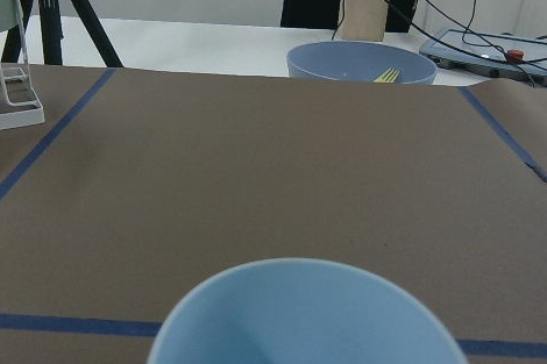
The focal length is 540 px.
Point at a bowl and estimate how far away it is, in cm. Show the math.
Location: (353, 62)
Edge pixels: (287, 58), (434, 64)
Span in the image = √((434 - 287)² + (64 - 58)²) = 147 px
Real span ≈ 19.5 cm
Depth = focal length × real span / span in the image = 540 × 19.5 / 147 = 71.6 cm
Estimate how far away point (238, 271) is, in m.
0.189
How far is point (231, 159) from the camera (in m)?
0.430
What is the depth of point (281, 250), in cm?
32.8
